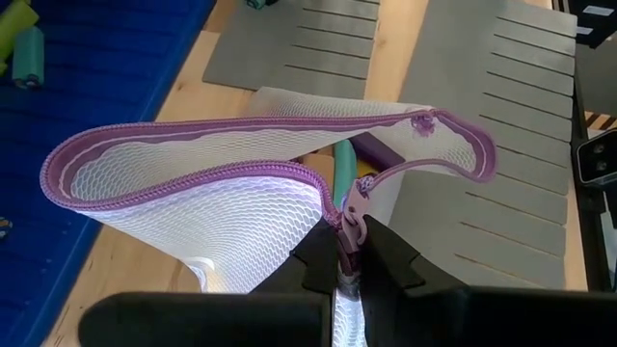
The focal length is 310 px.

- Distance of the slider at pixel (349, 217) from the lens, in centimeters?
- 10.0 centimeters
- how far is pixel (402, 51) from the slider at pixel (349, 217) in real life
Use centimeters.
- 34.7 centimeters
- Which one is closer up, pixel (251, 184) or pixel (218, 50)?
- pixel (251, 184)
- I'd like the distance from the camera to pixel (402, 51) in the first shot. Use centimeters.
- 38.6 centimeters
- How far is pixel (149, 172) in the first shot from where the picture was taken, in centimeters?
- 15.3 centimeters
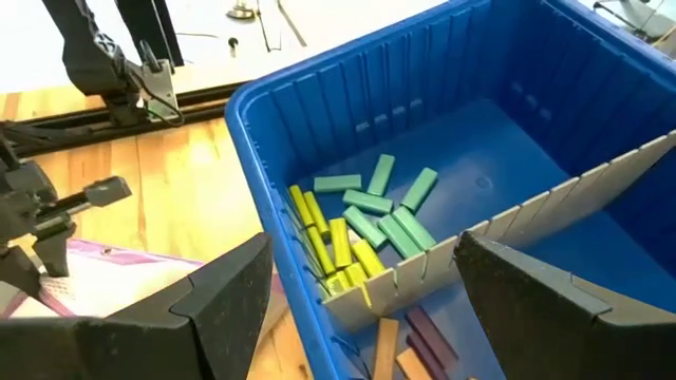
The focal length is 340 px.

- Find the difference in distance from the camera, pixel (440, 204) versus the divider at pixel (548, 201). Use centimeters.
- 19.0 centimeters
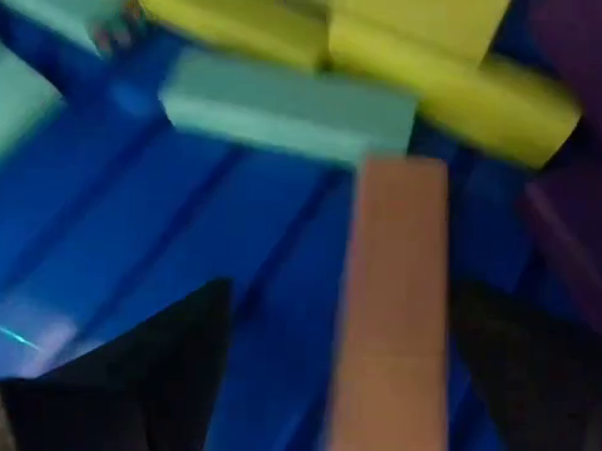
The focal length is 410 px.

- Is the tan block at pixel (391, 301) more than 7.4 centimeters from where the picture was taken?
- yes
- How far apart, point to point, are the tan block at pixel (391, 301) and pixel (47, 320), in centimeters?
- 10.3 centimeters
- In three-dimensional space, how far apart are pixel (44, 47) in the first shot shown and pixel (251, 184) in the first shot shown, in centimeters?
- 38.8 centimeters
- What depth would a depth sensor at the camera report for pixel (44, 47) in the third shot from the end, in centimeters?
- 35.2 centimeters
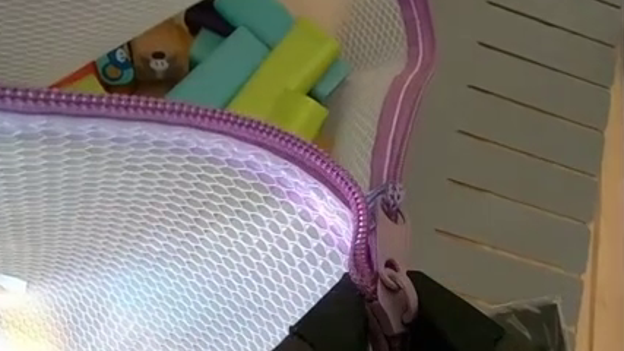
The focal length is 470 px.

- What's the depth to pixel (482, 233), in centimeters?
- 28.4 centimeters
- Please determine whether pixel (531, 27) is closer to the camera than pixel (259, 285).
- no
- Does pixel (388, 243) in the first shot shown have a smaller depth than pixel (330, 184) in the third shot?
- yes
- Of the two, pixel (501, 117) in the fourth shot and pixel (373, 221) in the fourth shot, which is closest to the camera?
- pixel (373, 221) in the fourth shot
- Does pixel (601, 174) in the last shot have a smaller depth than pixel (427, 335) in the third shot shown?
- no
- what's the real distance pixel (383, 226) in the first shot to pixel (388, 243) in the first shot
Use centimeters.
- 1.2 centimeters
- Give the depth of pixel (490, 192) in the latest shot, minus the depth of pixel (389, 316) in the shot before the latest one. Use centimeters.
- 19.3 centimeters
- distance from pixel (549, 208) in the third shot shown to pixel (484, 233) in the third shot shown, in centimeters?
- 2.1 centimeters
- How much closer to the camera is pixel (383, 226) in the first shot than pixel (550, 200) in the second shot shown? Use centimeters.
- 23.3 centimeters
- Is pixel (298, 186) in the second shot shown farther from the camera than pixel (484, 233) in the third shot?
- yes
